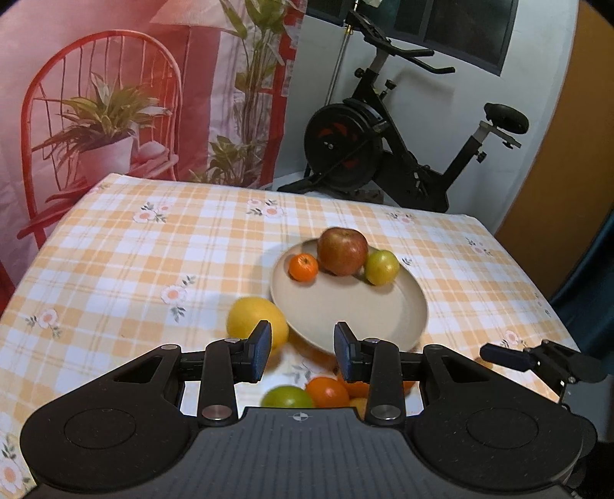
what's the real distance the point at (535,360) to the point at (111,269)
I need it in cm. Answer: 47.3
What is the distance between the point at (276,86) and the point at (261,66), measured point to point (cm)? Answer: 12.4
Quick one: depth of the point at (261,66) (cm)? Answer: 75.2
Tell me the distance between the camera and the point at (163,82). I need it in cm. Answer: 51.1
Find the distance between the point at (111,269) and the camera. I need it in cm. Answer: 31.1
